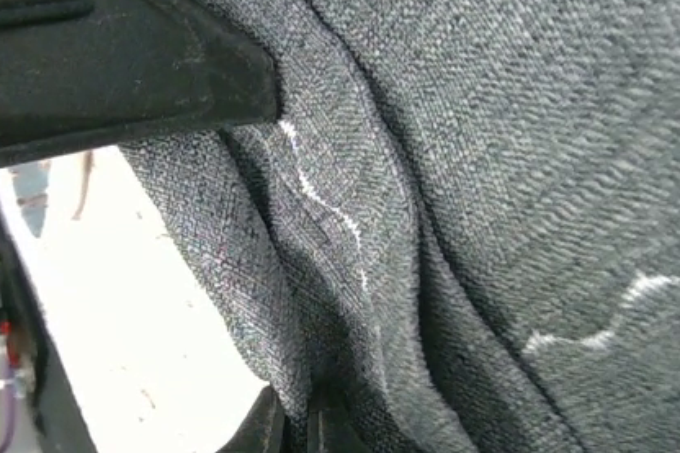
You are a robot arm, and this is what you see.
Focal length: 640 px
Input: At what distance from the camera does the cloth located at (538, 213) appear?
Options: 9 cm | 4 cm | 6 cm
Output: 9 cm
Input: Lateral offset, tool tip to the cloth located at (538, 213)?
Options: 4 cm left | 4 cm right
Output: 4 cm right
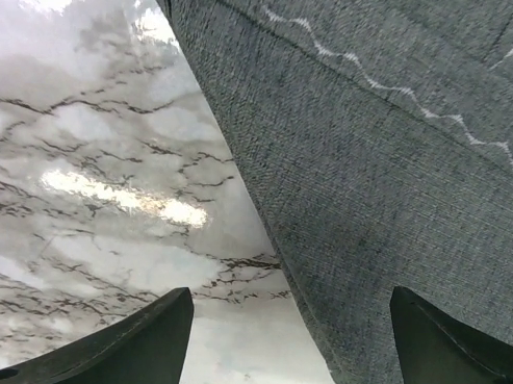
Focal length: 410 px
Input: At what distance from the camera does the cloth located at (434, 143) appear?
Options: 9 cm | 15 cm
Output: 15 cm
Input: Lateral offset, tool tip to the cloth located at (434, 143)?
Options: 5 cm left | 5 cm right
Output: 5 cm right
